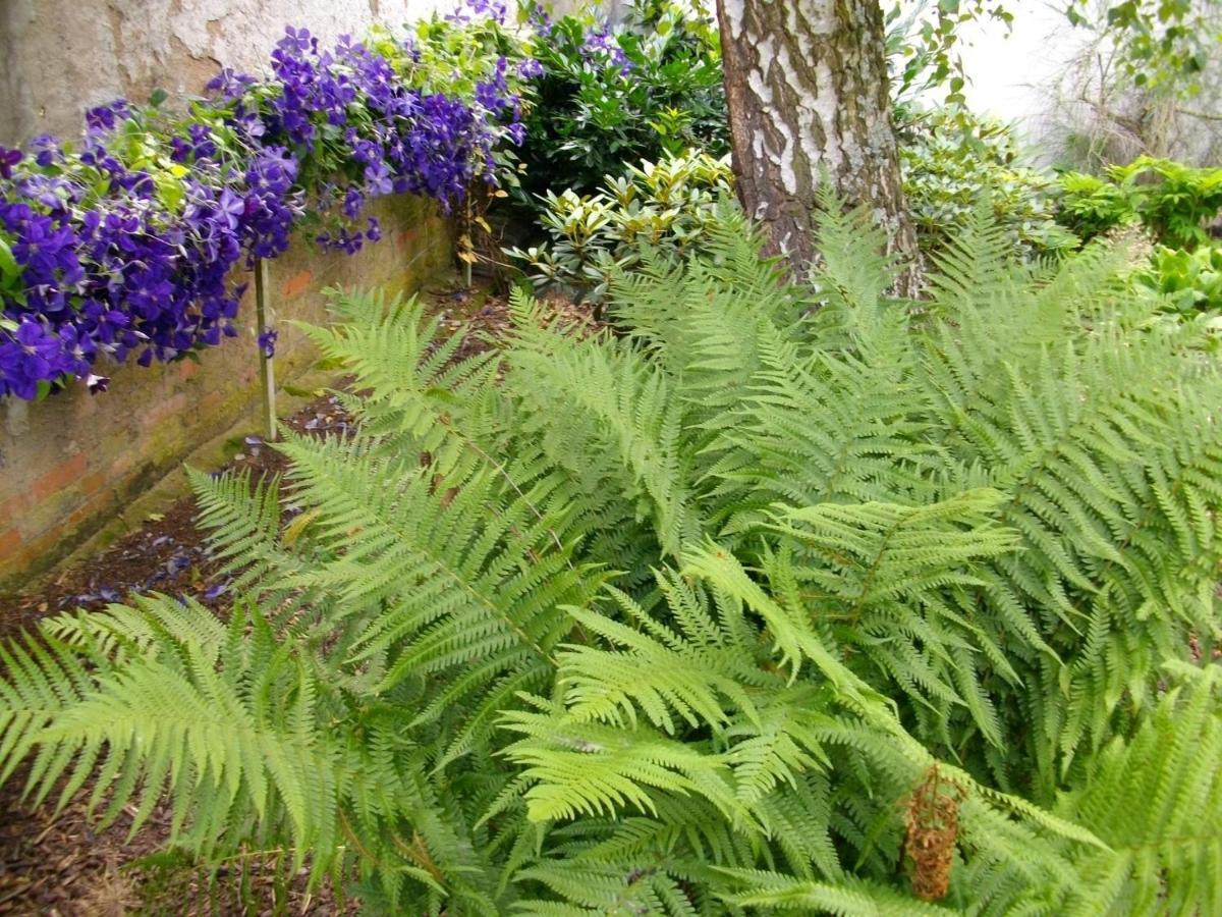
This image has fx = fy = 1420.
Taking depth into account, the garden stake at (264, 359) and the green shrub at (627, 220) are 1.2m apart.
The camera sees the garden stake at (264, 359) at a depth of 3.8m.
